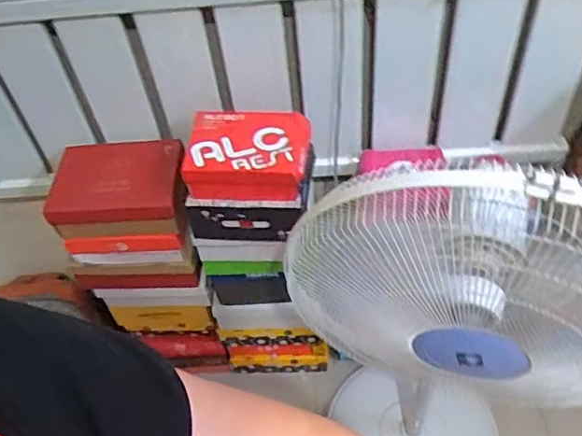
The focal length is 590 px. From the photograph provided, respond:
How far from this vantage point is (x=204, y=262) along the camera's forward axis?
4.060ft

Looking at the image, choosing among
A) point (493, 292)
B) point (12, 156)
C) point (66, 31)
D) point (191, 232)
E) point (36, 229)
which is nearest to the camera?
point (493, 292)

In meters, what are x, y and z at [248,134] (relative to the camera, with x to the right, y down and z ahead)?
(-0.083, -0.161, 1.141)

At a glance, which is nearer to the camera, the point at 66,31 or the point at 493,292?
the point at 493,292

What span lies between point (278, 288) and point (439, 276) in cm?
70.0

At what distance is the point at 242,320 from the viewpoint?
1.439 m

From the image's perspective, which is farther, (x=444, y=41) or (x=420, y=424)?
(x=420, y=424)

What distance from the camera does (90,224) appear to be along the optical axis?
1.134 metres

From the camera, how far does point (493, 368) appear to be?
0.710 meters

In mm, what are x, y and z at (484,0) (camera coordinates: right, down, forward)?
(333, -375, 1014)

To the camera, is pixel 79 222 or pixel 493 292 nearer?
pixel 493 292

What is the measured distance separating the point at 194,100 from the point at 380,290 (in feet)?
2.225

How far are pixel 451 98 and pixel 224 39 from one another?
1.553 feet

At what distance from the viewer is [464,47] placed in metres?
1.106

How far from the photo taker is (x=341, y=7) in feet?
3.291

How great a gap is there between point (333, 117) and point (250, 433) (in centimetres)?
92.1

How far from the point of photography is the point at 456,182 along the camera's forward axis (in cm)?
56.5

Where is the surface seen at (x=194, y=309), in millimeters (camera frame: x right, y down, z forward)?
(-234, 223, 1436)

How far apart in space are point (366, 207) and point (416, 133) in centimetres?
69.4

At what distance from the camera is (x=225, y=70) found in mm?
1149

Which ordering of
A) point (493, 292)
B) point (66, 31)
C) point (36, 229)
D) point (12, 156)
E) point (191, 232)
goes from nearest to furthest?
point (493, 292)
point (66, 31)
point (191, 232)
point (12, 156)
point (36, 229)

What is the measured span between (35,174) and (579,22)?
1.153 metres

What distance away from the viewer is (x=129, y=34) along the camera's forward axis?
106.8 centimetres
